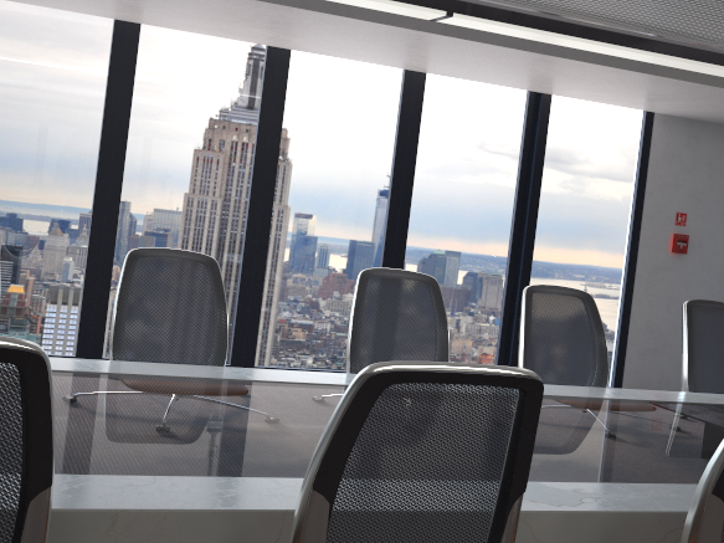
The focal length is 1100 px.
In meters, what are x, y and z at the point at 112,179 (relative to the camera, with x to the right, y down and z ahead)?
(-1.80, -0.67, 7.95)

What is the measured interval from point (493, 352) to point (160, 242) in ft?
9.71

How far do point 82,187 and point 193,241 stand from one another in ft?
2.96

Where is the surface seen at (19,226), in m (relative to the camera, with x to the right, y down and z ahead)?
(-2.41, -0.32, 7.76)

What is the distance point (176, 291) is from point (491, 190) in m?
4.96

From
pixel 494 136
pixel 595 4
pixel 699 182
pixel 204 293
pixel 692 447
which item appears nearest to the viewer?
pixel 692 447

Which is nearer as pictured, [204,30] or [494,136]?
[204,30]

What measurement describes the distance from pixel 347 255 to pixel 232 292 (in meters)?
0.96

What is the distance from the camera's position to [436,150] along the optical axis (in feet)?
29.2

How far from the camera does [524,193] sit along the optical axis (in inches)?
363

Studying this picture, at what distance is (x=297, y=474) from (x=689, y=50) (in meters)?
4.23

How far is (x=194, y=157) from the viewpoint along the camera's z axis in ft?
26.8

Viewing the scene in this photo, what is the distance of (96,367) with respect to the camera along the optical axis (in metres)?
3.99

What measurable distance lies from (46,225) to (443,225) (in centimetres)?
313

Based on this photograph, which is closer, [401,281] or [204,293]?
[204,293]

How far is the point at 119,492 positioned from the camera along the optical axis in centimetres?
244

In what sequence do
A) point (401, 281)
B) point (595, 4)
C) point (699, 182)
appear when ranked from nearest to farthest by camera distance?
1. point (595, 4)
2. point (401, 281)
3. point (699, 182)

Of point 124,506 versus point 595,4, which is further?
point 595,4

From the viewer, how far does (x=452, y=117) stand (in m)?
8.92

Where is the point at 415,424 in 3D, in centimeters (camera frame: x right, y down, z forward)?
(10, 30, 217)

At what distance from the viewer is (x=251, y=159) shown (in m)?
8.34

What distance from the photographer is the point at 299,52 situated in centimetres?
839

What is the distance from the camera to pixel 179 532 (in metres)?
2.37
